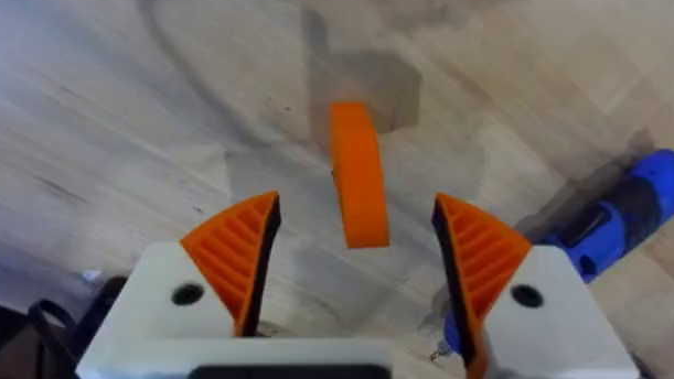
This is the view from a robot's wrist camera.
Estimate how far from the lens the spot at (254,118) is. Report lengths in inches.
Roughly 9.5 inches.

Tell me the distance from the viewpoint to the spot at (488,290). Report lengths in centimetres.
Close to 15.0 centimetres.

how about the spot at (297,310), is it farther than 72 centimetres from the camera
no

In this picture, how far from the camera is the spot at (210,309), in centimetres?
13.8 centimetres or so.

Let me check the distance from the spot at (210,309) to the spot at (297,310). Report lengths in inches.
8.1 inches

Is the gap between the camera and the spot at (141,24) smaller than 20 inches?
yes

